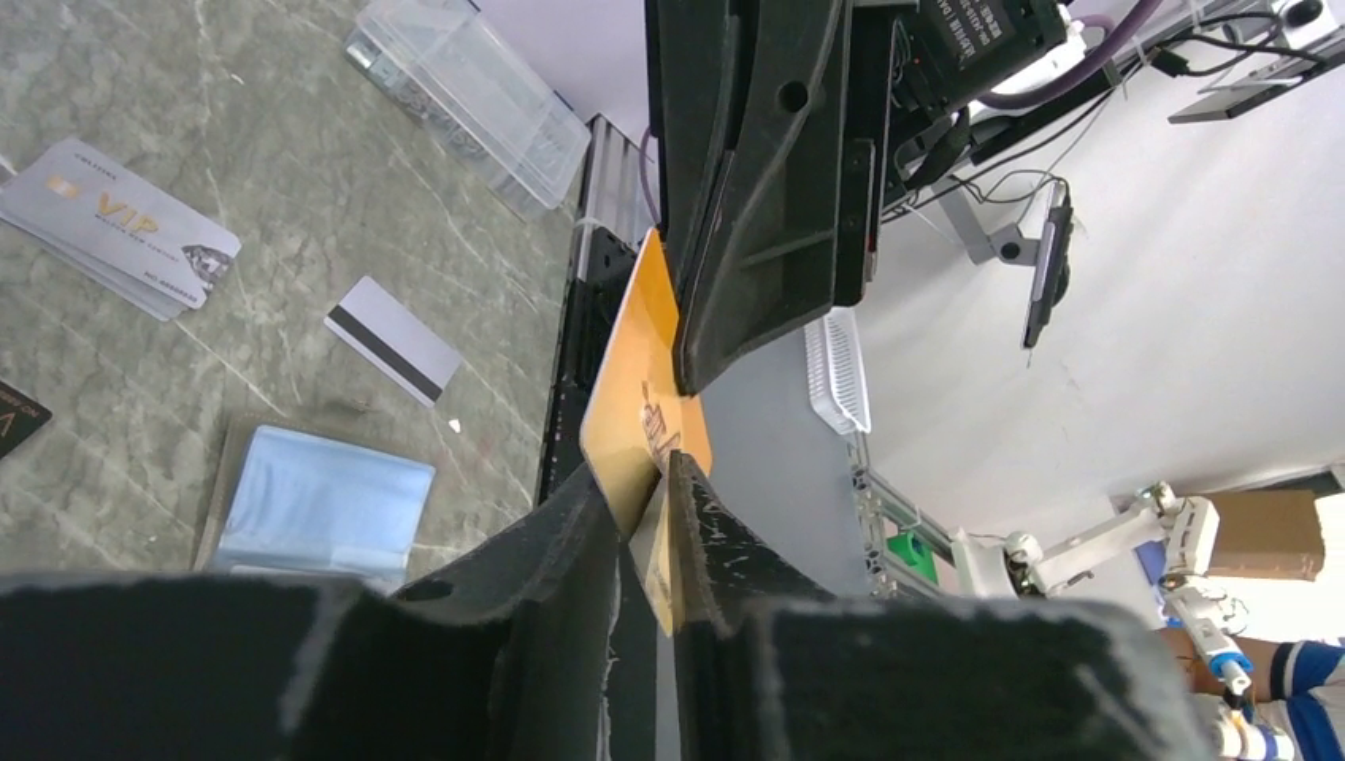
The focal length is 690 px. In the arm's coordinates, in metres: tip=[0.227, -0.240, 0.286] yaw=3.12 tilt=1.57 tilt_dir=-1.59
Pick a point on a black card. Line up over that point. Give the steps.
Black card: pixel (35, 416)
Going straight down, the gripper lands at: (206, 694)
Gap right in the picture ≈ -0.109 m
Gap up in the picture ≈ 0.088 m
Picture right, in the arm's axes = (cos(yaw), sin(yaw)) = (cos(3.12), sin(3.12)) = (-1.000, 0.022)
Picture up, in the arm's axes = (-sin(yaw), cos(yaw)) = (-0.022, -1.000)
Move = gap right × picture right + gap up × picture up = -0.109 × (-1.000, 0.022) + 0.088 × (-0.022, -1.000) = (0.107, -0.090) m
New position = tip + move = (0.227, -0.240) + (0.107, -0.090) = (0.334, -0.330) m
Distance to move = √(0.107² + (-0.090)²) = 0.140 m
Lined up already (within 0.02 m)? 0.140 ≥ 0.02, so no
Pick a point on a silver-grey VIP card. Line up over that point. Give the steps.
Silver-grey VIP card: pixel (76, 198)
Going straight down, the gripper lands at: (206, 694)
Gap right in the picture ≈ -0.147 m
Gap up in the picture ≈ 0.197 m
Picture right, in the arm's axes = (cos(yaw), sin(yaw)) = (cos(3.12), sin(3.12)) = (-1.000, 0.022)
Picture up, in the arm's axes = (-sin(yaw), cos(yaw)) = (-0.022, -1.000)
Move = gap right × picture right + gap up × picture up = -0.147 × (-1.000, 0.022) + 0.197 × (-0.022, -1.000) = (0.143, -0.200) m
New position = tip + move = (0.227, -0.240) + (0.143, -0.200) = (0.370, -0.440) m
Distance to move = √(0.143² + (-0.200)²) = 0.246 m
Lined up already (within 0.02 m)? 0.246 ≥ 0.02, so no
